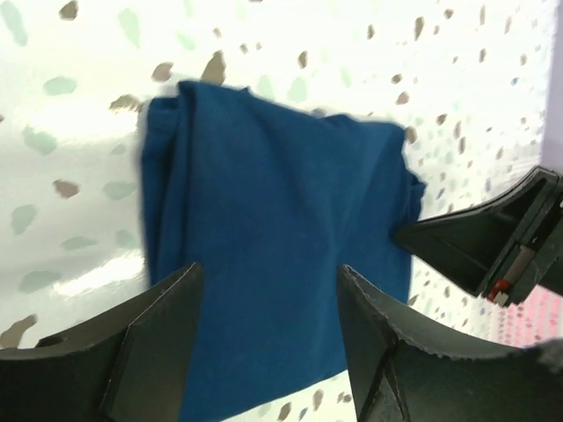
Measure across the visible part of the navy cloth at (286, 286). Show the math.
Physical span ≈ 19.8 cm
Edges: (279, 106), (291, 391)
Span in the image = √((291 − 279)² + (391 − 106)²) = 285 px
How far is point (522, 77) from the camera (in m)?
0.499
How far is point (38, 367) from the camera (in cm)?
4.9
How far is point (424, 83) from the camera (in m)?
0.348
